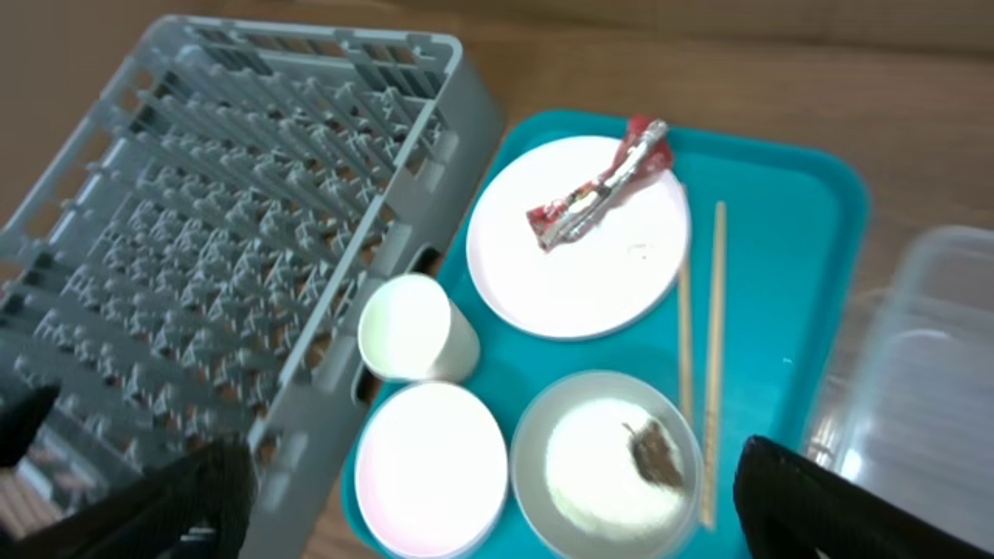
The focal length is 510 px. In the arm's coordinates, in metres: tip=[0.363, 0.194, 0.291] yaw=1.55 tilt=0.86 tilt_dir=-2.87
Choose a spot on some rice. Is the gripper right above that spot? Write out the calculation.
Rice: pixel (618, 506)
Spot straight below the gripper: (624, 477)
Gap right in the picture ~ -0.006 m
Gap up in the picture ~ -0.019 m
Picture right, in the arm's axes = (cos(yaw), sin(yaw)) = (cos(1.55), sin(1.55)) = (0.021, 1.000)
Picture up, in the arm's axes = (-sin(yaw), cos(yaw)) = (-1.000, 0.021)
Move = gap right * picture right + gap up * picture up = -0.006 * (0.021, 1.000) + (-0.019) * (-1.000, 0.021) = (0.019, -0.006) m
Goal = tip + move = (0.363, 0.194) + (0.019, -0.006) = (0.382, 0.188) m
Distance to move = sqrt(0.019**2 + (-0.006)**2) = 0.01992 m
Lined up (within 0.02 m)? 0.01992 < 0.02, so yes
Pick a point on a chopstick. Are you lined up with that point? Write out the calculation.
Chopstick: pixel (716, 320)
Spot straight below the gripper: (624, 477)
Gap right in the picture ~ 0.075 m
Gap up in the picture ~ 0.108 m
Picture right, in the arm's axes = (cos(yaw), sin(yaw)) = (cos(1.55), sin(1.55)) = (0.021, 1.000)
Picture up, in the arm's axes = (-sin(yaw), cos(yaw)) = (-1.000, 0.021)
Move = gap right * picture right + gap up * picture up = 0.075 * (0.021, 1.000) + 0.108 * (-1.000, 0.021) = (-0.106, 0.077) m
Goal = tip + move = (0.363, 0.194) + (-0.106, 0.077) = (0.257, 0.271) m
Distance to move = sqrt((-0.106)**2 + 0.077**2) = 0.131 m
Lined up (within 0.02 m)? 0.131 >= 0.02, so no
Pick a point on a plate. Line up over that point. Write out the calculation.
Plate: pixel (570, 292)
Spot straight below the gripper: (624, 477)
Gap right in the picture ~ -0.031 m
Gap up in the picture ~ 0.140 m
Picture right, in the arm's axes = (cos(yaw), sin(yaw)) = (cos(1.55), sin(1.55)) = (0.021, 1.000)
Picture up, in the arm's axes = (-sin(yaw), cos(yaw)) = (-1.000, 0.021)
Move = gap right * picture right + gap up * picture up = -0.031 * (0.021, 1.000) + 0.140 * (-1.000, 0.021) = (-0.141, -0.028) m
Goal = tip + move = (0.363, 0.194) + (-0.141, -0.028) = (0.222, 0.166) m
Distance to move = sqrt((-0.141)**2 + (-0.028)**2) = 0.144 m
Lined up already (within 0.02 m)? 0.144 >= 0.02, so no
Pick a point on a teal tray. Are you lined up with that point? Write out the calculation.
Teal tray: pixel (792, 193)
Spot straight below the gripper: (624, 477)
Gap right in the picture ~ 0.144 m
Gap up in the picture ~ 0.203 m
Picture right, in the arm's axes = (cos(yaw), sin(yaw)) = (cos(1.55), sin(1.55)) = (0.021, 1.000)
Picture up, in the arm's axes = (-sin(yaw), cos(yaw)) = (-1.000, 0.021)
Move = gap right * picture right + gap up * picture up = 0.144 * (0.021, 1.000) + 0.203 * (-1.000, 0.021) = (-0.200, 0.148) m
Goal = tip + move = (0.363, 0.194) + (-0.200, 0.148) = (0.163, 0.342) m
Distance to move = sqrt((-0.200)**2 + 0.148**2) = 0.249 m
Lined up (within 0.02 m)? 0.249 >= 0.02, so no
